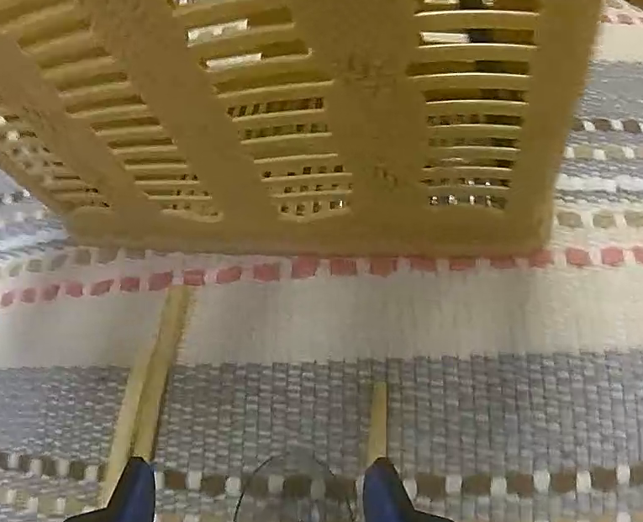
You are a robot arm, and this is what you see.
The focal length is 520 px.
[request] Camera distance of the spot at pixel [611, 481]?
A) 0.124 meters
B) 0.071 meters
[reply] A) 0.124 meters
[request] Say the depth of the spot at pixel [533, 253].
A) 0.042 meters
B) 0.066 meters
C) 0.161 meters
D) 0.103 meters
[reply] C) 0.161 meters
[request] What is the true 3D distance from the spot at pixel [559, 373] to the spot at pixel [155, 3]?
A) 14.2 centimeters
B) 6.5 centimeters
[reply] A) 14.2 centimeters
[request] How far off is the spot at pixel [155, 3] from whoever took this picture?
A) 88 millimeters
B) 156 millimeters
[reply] A) 88 millimeters
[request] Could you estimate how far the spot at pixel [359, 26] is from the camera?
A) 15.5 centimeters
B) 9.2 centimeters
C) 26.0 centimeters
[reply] B) 9.2 centimeters
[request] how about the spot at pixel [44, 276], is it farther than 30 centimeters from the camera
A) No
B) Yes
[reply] A) No
